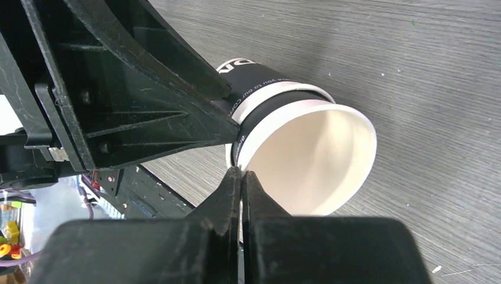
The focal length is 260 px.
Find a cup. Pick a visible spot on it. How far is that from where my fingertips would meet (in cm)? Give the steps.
Where the fingertips would meet: at (242, 176), depth ≈ 14.9 cm
Cup: at (305, 144), depth ≈ 17.1 cm
Forward = object depth - fingertip depth = 17.1 - 14.9 = 2.2 cm
Right of the fingertips ≈ 4.2 cm
Down from the fingertips ≈ -1.8 cm
Straight-line distance = √(forward² + right² + down²) = √(2.2² + 4.2² + (-1.8)²) = 5.1 cm
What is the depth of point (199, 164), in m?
0.34
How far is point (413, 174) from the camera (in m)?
0.21
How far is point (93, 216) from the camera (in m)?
0.51
